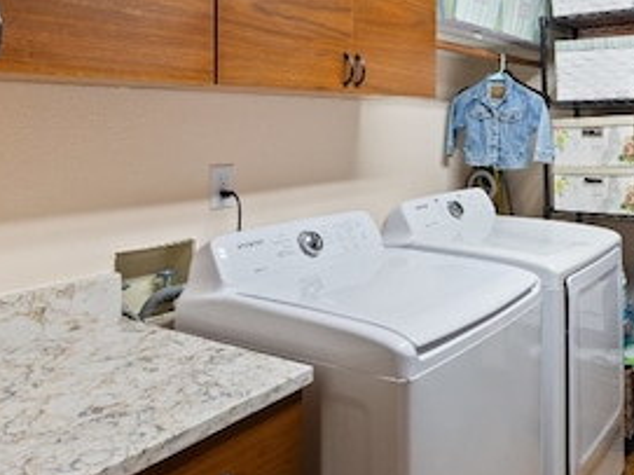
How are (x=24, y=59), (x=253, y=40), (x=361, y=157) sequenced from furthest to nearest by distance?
(x=361, y=157) > (x=253, y=40) > (x=24, y=59)

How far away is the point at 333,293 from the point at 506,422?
51 cm

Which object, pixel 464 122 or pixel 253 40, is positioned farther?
pixel 464 122

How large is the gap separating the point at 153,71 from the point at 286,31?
0.37 metres

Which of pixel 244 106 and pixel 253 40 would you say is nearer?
pixel 253 40

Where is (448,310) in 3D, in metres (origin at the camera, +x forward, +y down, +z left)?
(1.38, 0.16, -0.29)

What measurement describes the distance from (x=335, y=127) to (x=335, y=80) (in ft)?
1.71

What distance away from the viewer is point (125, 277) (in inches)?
66.8

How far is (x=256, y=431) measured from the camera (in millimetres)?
1203

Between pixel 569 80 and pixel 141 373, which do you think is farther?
pixel 569 80

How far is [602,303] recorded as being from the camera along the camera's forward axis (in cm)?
203

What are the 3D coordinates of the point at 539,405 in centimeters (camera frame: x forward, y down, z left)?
(170, 45, -61)

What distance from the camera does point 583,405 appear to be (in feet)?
6.34

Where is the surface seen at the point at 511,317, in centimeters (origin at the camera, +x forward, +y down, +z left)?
(150, 19, -47)

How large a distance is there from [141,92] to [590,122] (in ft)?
5.61

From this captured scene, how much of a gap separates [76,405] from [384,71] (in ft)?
3.72

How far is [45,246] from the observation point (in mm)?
1555

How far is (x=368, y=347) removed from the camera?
1.26 m

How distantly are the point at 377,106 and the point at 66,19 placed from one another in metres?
1.35

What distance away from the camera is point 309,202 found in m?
2.13

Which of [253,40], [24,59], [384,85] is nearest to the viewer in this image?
[24,59]

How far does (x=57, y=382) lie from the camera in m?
1.31

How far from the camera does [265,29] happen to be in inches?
58.2
